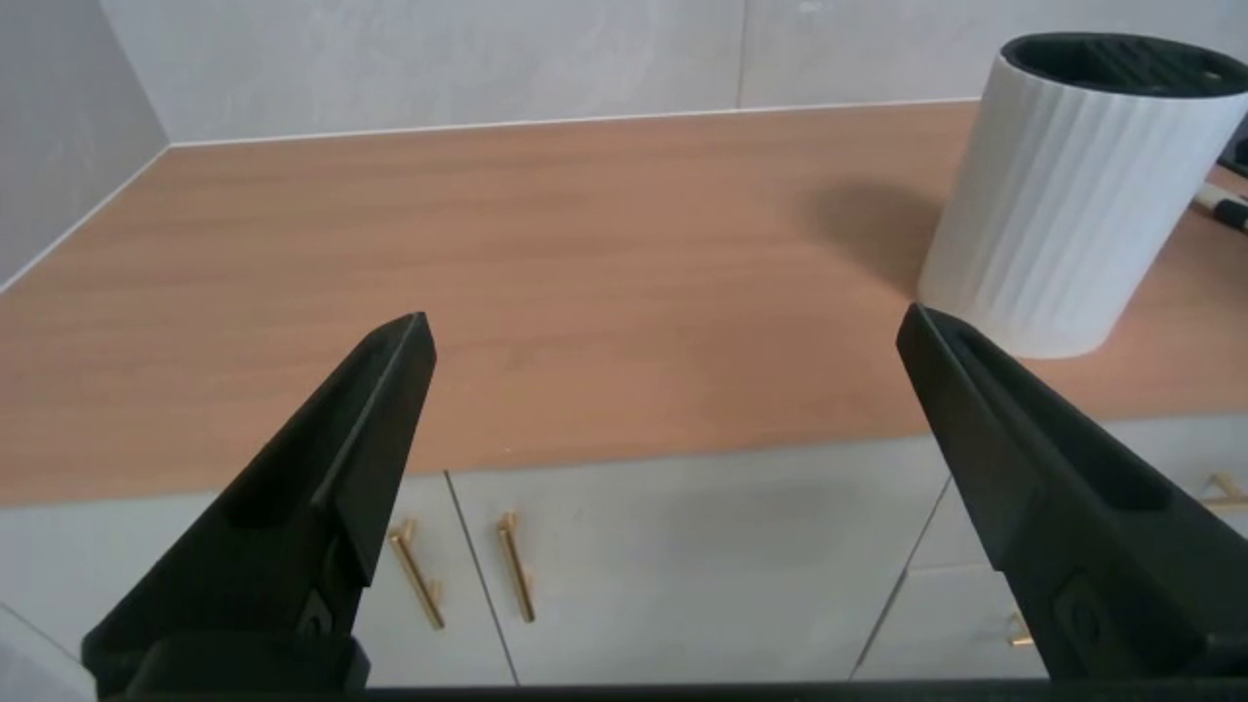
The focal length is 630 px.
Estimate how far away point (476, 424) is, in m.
0.435
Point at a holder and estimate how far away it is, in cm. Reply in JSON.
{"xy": [1069, 184], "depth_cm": 38.9}
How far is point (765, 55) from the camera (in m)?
0.837
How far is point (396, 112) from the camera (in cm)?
84.3
